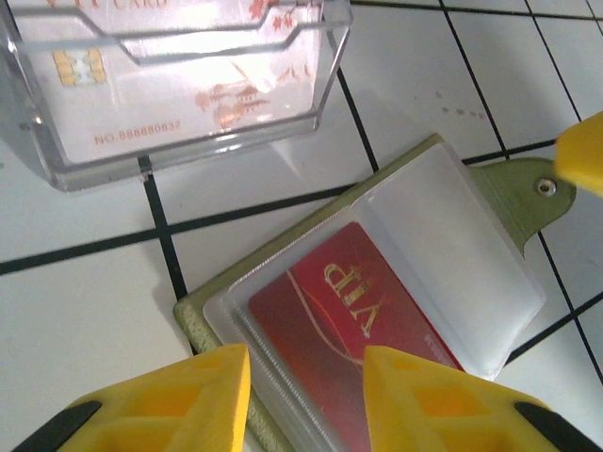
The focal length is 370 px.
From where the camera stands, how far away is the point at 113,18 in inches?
3.84

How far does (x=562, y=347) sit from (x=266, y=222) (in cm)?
17.5

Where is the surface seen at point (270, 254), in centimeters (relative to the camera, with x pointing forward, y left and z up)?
(13.8, 1.1, -1.0)

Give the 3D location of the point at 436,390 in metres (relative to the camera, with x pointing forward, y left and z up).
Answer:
(0.071, -0.026, -0.031)

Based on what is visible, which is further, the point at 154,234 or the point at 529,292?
the point at 529,292

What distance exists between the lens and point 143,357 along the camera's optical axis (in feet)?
0.382

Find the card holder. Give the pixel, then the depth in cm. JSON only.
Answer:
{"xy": [513, 193], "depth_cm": 20.8}

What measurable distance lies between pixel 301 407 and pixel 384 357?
2.17 inches

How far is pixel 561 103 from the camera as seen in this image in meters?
0.264

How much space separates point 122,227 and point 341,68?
127 mm

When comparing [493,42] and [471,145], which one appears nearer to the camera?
[471,145]

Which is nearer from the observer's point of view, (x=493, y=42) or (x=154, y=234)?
(x=154, y=234)

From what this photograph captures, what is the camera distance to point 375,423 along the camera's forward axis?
79 mm

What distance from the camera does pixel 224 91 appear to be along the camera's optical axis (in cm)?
12.8

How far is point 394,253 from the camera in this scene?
16.6 cm

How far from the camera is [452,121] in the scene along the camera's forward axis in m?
0.208

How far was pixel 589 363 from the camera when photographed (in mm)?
203

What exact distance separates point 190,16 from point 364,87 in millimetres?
102
